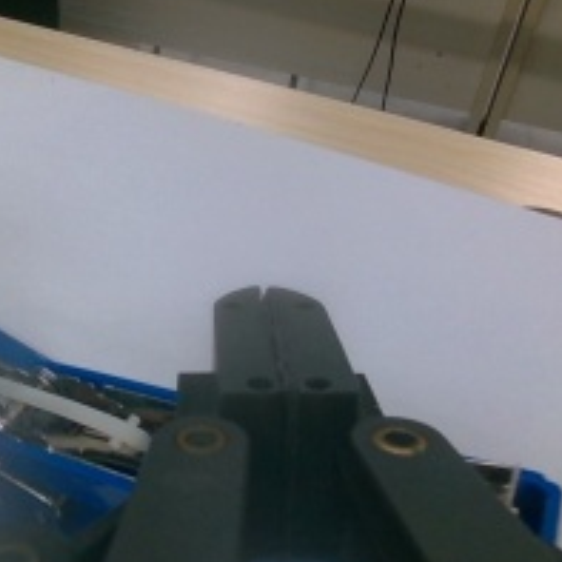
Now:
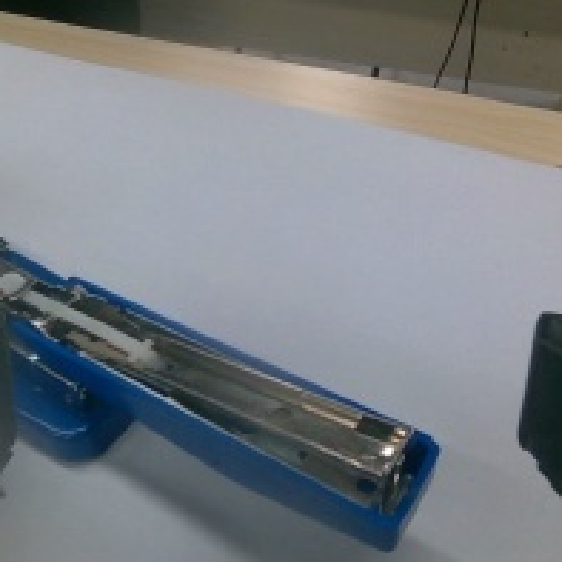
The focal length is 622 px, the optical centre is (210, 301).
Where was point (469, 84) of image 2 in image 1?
[386, 99]
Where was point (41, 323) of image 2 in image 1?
[2, 423]
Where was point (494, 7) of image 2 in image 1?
[412, 25]
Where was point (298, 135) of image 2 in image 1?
[266, 163]
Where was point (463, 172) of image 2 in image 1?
[446, 214]
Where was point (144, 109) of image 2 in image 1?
[90, 124]
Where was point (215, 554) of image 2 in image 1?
out of view
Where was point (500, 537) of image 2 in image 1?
out of view
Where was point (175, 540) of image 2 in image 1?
out of view
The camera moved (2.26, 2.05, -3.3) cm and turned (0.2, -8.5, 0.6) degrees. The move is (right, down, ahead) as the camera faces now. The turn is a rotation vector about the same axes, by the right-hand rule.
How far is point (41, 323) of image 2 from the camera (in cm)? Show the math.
In image 1: (2, 423)
Lens distortion: small
With the camera's turn undone = (2, 423) rotated by (-0.2, 8.5, -0.6) degrees = (102, 422)
Disparity in y = 422 − 323 = 99 px
Pixels from centre = 422 − 301 = 121 px
Depth = (focal length × move down − pixels from centre × move ahead) / disparity = (622 × 2.05 − 121 × (-3.3)) / 99 = (1275.1 − (-399.3)) / 99 = 1674.4 / 99 = 16.9 cm
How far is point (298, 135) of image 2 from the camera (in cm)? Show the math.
In image 1: (266, 163)
Lens distortion: small
With the camera's turn undone = (266, 163) rotated by (-0.2, 8.5, -0.6) degrees = (359, 161)
Disparity in x = 359 − 298 = 61 px
Pixels from centre = 359 − 210 = 149 px
Depth = (focal length × move right − pixels from centre × move ahead) / disparity = (622 × 2.26 − 149 × (-3.3)) / 61 = (1405.72 − (-491.7)) / 61 = 1897.42 / 61 = 31.1 cm
